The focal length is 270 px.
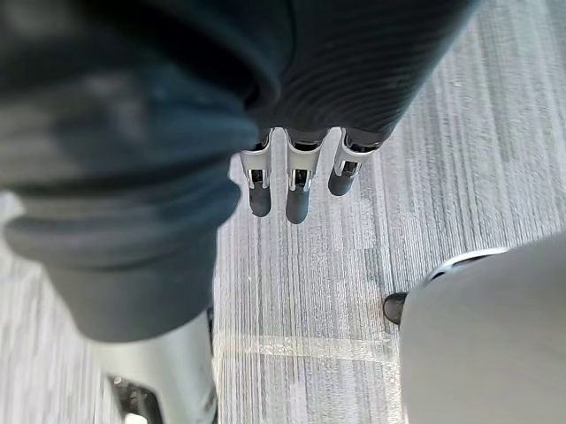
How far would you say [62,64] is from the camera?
0.034 meters

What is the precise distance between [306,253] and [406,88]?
0.510 meters

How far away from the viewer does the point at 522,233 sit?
445 millimetres

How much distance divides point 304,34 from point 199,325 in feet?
0.211

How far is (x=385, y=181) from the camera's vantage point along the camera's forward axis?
533mm

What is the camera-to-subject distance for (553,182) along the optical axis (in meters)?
0.437

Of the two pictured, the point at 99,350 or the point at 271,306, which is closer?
the point at 99,350

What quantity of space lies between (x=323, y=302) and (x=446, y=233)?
0.264m

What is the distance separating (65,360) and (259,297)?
2.391ft

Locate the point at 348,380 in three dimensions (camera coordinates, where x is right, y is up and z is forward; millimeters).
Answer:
(137, -300, 507)

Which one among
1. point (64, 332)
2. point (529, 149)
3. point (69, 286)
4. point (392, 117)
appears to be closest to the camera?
point (69, 286)

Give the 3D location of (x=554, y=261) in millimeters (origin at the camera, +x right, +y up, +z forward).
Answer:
(161, -22, 151)

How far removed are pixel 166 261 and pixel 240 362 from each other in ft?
2.046

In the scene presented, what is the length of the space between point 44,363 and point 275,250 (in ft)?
3.055

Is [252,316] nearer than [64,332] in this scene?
Yes

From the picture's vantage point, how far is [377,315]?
503mm

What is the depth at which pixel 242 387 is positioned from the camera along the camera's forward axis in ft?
1.913

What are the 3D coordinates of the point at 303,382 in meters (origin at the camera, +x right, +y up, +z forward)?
(0.056, -0.323, 0.535)

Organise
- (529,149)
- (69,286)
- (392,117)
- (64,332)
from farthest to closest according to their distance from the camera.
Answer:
(64,332)
(529,149)
(392,117)
(69,286)

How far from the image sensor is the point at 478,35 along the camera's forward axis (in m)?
0.502

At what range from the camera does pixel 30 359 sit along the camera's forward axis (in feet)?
3.038

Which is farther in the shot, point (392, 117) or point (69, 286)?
point (392, 117)

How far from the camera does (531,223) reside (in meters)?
0.442
